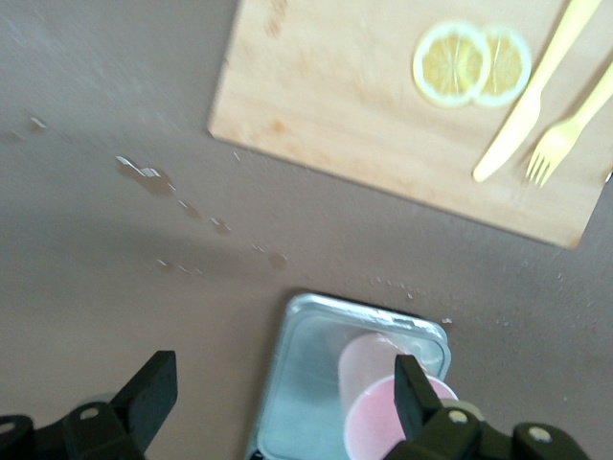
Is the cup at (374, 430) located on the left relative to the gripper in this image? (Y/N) N
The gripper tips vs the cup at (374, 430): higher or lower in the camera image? higher
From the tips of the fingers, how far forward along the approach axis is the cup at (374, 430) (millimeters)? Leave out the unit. 44
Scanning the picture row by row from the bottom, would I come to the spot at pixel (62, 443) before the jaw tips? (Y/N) Y
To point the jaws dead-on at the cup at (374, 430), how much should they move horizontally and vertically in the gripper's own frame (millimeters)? 47 right, 55 down
